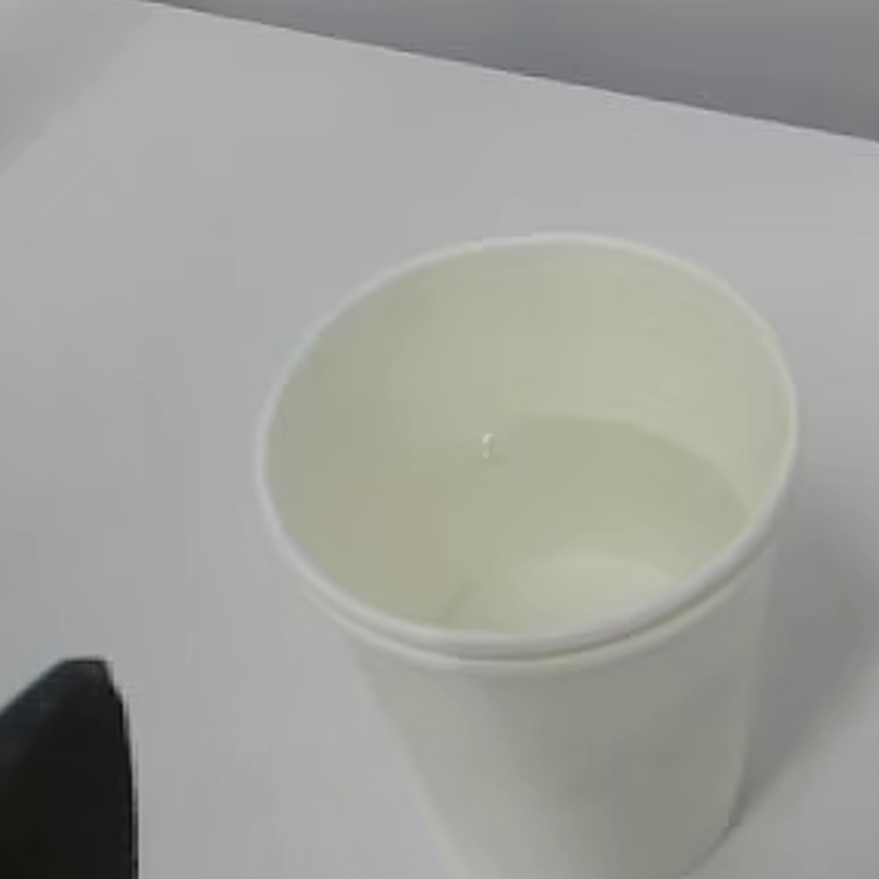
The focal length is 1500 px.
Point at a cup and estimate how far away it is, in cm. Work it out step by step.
Location: (527, 453)
Edge pixels: (458, 855), (564, 237)
Size in pixels = sqrt((564 - 458)^2 + (855 - 237)^2) = 627 px
Physical size: about 10.3 cm
Distance = focal length * physical size / size in pixels = 1500 * 10.3 / 627 = 24.6 cm
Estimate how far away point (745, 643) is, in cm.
21.6
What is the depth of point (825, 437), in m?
0.31
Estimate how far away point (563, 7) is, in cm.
43.2
